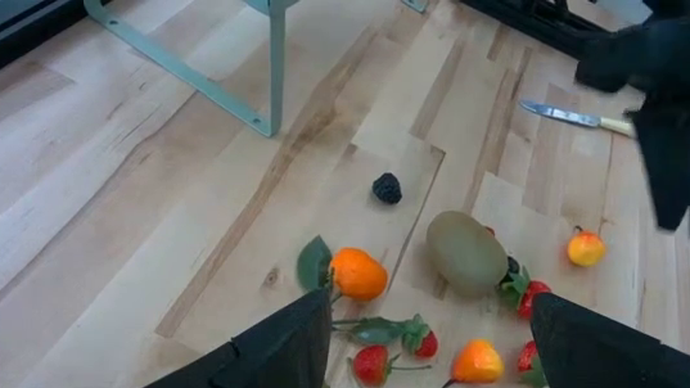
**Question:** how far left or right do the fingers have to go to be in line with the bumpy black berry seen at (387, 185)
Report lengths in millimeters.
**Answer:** left: 18 millimeters

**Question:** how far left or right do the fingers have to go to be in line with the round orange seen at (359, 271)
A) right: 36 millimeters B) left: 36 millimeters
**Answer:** B)

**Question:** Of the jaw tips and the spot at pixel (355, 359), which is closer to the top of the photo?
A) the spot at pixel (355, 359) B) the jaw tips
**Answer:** B)

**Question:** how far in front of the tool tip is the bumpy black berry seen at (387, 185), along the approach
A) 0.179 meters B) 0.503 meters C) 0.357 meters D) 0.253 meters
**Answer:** D)

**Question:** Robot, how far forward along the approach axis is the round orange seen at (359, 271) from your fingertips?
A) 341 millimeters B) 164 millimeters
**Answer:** B)

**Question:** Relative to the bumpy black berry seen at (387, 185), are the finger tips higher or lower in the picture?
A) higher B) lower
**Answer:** B)

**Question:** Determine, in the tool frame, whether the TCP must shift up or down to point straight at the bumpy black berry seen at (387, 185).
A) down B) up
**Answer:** A)

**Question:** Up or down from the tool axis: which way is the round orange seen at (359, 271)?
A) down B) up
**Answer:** A)

